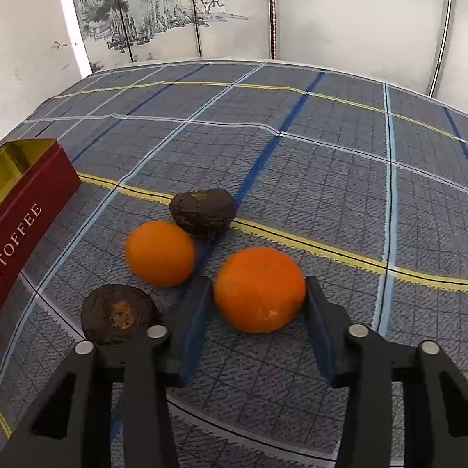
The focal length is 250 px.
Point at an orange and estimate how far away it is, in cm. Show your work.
Location: (258, 283)
Edges: (219, 270), (298, 310)
Apparent size = sqrt((298 - 219)**2 + (310 - 270)**2) = 89 px
Real size ~ 3.8 cm
Distance from the camera = focal length * real size / apparent size = 250 * 3.8 / 89 = 10.7 cm
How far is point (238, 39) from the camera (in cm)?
73.8
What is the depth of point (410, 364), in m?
0.059
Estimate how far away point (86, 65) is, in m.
1.217
